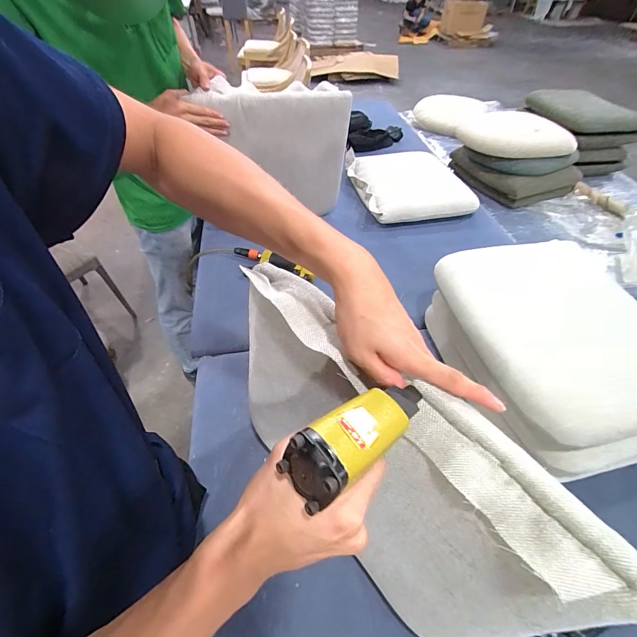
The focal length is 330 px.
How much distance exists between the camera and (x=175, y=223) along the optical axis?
995 mm

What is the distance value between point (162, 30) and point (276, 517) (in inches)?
42.53

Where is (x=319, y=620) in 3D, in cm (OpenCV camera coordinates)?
(0.2, 44.5, 48.8)

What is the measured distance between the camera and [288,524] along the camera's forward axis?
9.01 inches

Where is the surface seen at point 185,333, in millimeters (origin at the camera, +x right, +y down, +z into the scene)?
(-532, 61, 1325)

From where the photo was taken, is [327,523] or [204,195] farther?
[204,195]

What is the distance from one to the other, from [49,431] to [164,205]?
0.919 metres

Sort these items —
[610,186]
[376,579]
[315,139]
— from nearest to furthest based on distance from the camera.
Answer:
[376,579]
[315,139]
[610,186]

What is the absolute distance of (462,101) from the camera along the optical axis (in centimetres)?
196.7

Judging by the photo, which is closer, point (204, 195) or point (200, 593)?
point (200, 593)

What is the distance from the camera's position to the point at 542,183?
136.9cm

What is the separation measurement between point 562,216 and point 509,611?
1.541 metres

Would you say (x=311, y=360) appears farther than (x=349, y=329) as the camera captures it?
Yes

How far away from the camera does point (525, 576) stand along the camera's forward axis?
0.252 m

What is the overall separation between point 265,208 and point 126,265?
238.7 cm

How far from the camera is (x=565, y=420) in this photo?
0.501 m

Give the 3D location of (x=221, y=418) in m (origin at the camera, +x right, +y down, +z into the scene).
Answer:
(-0.197, 0.204, 0.674)

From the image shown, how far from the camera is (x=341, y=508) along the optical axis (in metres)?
0.228

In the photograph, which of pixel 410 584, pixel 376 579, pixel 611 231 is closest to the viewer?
pixel 410 584

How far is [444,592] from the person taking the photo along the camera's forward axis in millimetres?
344

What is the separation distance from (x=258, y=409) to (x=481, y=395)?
14.22 inches

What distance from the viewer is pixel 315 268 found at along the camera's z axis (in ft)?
1.000

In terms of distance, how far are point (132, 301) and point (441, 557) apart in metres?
2.102
